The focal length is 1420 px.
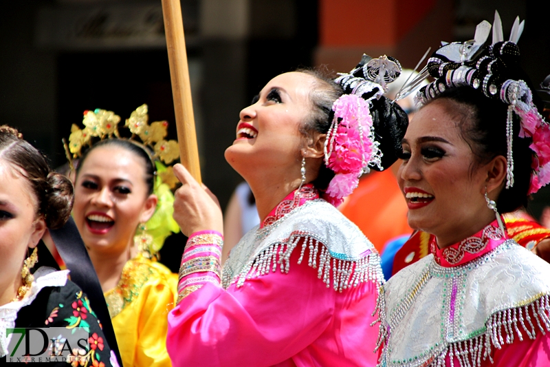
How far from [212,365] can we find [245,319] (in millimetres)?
187

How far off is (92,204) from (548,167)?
3486mm

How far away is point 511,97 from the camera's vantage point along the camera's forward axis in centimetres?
415

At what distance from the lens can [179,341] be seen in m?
4.78

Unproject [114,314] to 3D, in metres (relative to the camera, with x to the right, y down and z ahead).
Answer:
(-0.78, 0.63, 6.91)

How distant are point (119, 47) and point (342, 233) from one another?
899 centimetres

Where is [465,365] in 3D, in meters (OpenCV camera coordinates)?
(0.52, 0.49, 3.86)

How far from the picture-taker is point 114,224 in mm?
7398

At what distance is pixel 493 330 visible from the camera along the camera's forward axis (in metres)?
3.77

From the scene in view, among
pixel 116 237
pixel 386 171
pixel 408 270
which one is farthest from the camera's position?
pixel 386 171

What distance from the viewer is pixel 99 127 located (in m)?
7.82

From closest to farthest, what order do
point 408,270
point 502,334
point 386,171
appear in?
point 502,334 < point 408,270 < point 386,171

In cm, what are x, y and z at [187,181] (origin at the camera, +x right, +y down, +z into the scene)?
(-33, -1, 534)

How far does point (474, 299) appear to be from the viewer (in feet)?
13.0

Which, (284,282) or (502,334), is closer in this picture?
(502,334)

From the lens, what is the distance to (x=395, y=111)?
5.81 meters

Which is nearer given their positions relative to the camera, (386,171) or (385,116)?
(385,116)

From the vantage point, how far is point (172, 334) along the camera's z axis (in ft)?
15.8

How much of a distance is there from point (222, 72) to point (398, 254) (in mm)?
7192

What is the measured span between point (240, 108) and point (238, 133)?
7588 millimetres

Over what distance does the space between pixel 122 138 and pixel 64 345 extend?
309cm

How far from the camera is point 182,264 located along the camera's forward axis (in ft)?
16.7

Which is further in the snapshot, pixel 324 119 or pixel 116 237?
pixel 116 237
